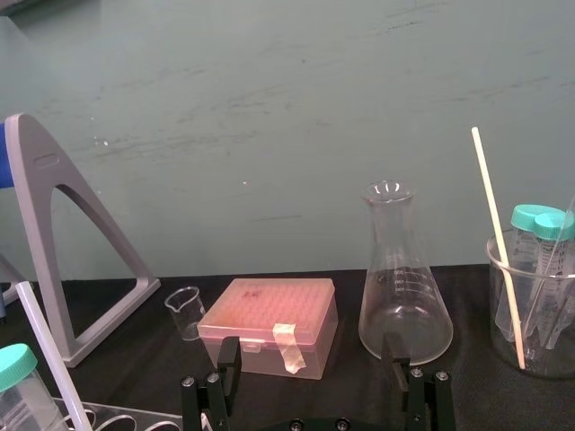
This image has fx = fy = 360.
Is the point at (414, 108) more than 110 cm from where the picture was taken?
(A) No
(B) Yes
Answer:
(A) No
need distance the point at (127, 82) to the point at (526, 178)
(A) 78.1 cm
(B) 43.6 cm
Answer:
(A) 78.1 cm
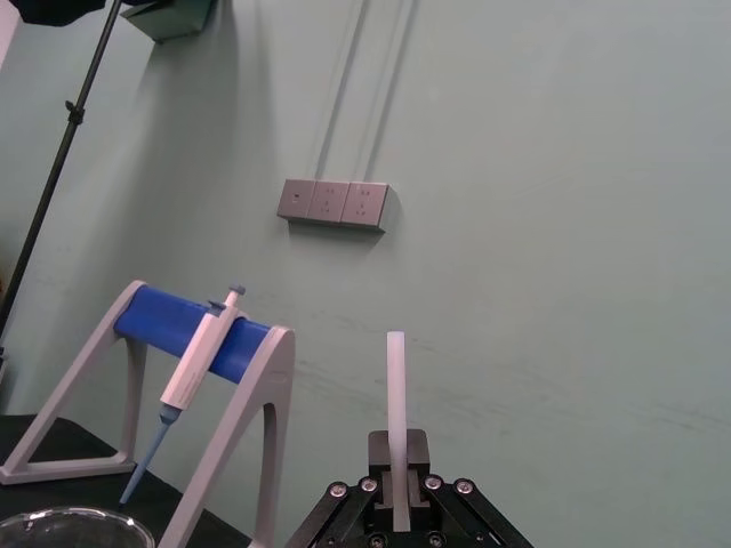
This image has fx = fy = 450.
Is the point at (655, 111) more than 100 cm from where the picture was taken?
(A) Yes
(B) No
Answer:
(B) No
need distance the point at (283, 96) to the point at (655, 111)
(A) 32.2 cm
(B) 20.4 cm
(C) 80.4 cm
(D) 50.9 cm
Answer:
(C) 80.4 cm
